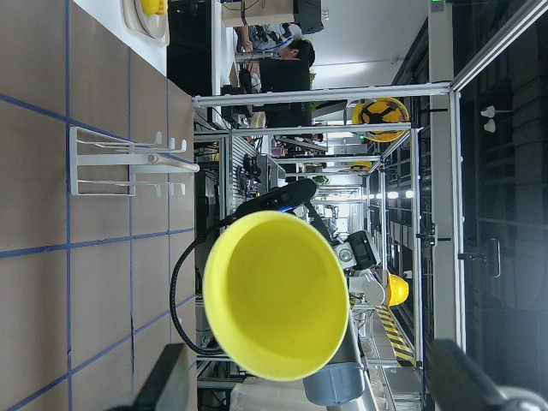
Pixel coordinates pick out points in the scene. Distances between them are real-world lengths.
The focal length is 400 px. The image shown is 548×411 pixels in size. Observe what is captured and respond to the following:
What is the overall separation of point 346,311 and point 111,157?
0.686 meters

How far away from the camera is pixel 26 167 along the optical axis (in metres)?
0.645

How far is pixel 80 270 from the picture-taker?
783 millimetres

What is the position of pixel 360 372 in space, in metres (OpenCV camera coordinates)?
(0.098, 0.193, 0.463)

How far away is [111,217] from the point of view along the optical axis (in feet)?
2.950

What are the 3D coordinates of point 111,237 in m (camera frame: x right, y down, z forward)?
(-0.372, 0.069, 0.898)

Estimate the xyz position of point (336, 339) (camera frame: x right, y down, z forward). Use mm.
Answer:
(32, 72, 216)

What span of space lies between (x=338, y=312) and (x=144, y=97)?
98.8cm

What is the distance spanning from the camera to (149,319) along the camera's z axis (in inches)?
42.37

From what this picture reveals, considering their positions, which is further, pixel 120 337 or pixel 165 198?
pixel 165 198

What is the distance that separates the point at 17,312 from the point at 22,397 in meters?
0.139

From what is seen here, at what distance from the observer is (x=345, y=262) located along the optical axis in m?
0.486

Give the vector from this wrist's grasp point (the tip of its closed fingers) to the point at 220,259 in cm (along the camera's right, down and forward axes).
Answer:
(-4.3, -2.9, 5.6)

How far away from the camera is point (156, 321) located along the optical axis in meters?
1.119

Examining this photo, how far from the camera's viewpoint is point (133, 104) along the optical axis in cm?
100.7

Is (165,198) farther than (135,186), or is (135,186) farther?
(165,198)

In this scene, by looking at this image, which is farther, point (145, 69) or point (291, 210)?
point (145, 69)

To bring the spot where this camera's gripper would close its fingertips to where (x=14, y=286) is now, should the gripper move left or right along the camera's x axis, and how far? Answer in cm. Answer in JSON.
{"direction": "left", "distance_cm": 42.1}

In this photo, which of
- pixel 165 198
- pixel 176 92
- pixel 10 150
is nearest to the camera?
pixel 10 150

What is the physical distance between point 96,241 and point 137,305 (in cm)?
25.0

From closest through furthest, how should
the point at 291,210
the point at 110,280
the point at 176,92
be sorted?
the point at 291,210, the point at 110,280, the point at 176,92

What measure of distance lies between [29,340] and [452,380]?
0.713 meters

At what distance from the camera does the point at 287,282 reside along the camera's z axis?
0.839 feet

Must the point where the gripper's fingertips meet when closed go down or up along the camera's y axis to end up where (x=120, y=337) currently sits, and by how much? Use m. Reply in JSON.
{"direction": "down", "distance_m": 0.249}

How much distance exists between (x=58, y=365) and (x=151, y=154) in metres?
0.418

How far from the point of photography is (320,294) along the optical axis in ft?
0.815

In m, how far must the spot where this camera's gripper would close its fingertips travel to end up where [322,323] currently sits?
0.074
